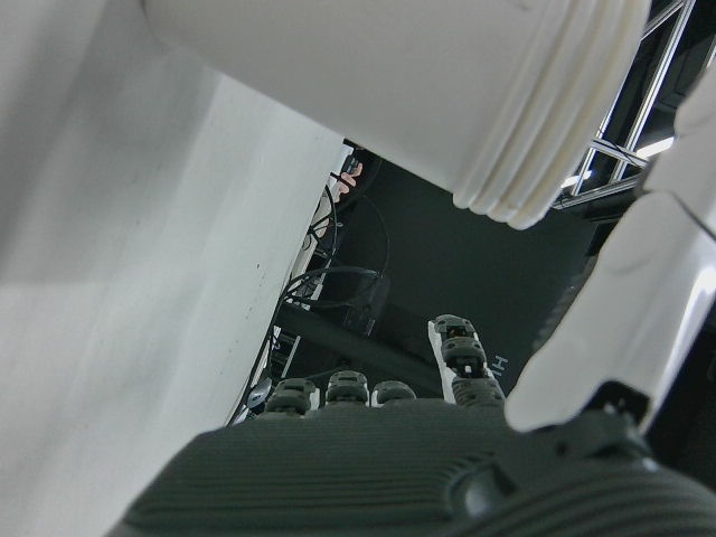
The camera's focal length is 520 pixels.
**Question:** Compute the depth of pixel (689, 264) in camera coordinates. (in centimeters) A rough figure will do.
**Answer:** I'd estimate 8 centimeters.

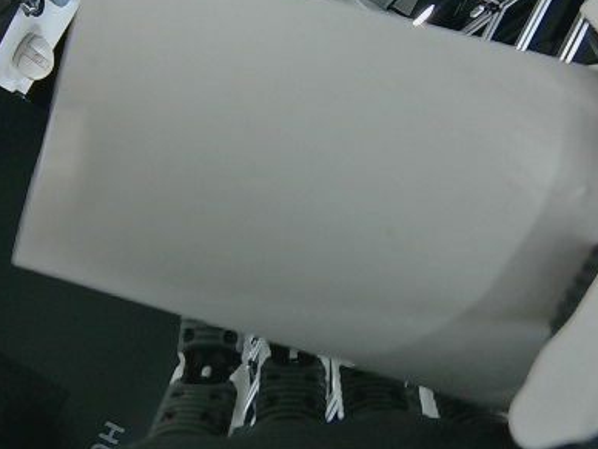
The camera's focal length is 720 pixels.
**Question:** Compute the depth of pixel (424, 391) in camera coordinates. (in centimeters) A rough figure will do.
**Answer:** I'd estimate 14 centimeters.

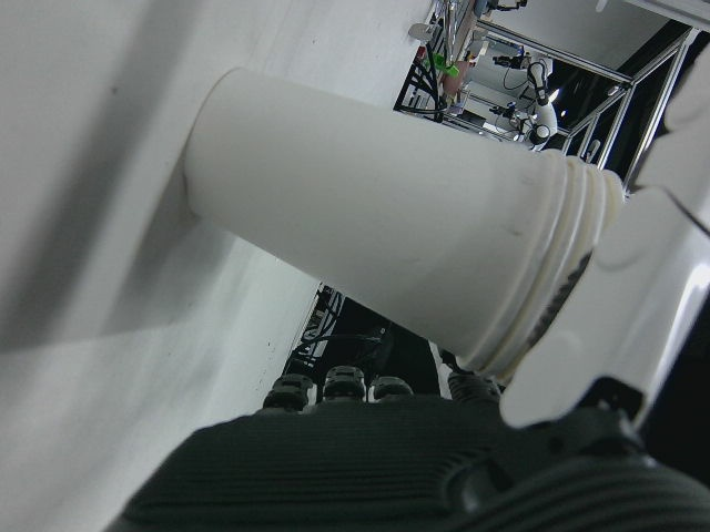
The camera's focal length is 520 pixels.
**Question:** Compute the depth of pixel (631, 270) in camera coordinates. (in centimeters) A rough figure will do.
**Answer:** I'd estimate 8 centimeters.

